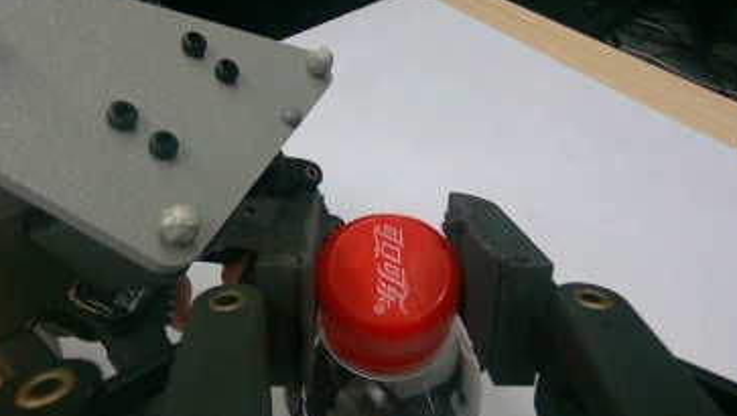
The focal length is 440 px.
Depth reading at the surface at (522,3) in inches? 58 inches
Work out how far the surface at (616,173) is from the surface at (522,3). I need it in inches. 53 inches
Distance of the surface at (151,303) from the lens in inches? 4 inches
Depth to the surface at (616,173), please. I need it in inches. 14 inches
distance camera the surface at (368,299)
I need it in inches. 4 inches
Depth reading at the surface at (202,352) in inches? 3 inches
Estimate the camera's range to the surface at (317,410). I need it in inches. 5 inches
